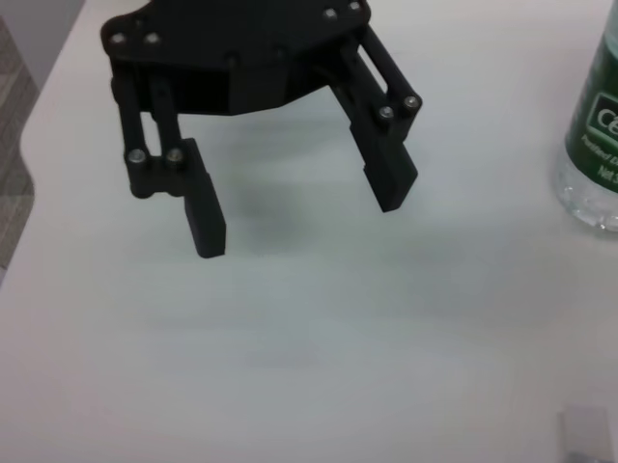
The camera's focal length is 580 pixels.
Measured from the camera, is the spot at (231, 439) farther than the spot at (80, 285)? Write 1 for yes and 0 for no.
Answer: 0
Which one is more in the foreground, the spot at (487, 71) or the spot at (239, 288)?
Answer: The spot at (239, 288)
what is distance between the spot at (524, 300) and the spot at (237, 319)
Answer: 11.9 centimetres
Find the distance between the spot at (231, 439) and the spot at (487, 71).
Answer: 24.9 centimetres
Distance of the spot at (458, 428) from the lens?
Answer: 21.0 centimetres
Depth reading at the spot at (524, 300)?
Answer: 24.2 centimetres
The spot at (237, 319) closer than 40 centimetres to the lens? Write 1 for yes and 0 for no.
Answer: 1
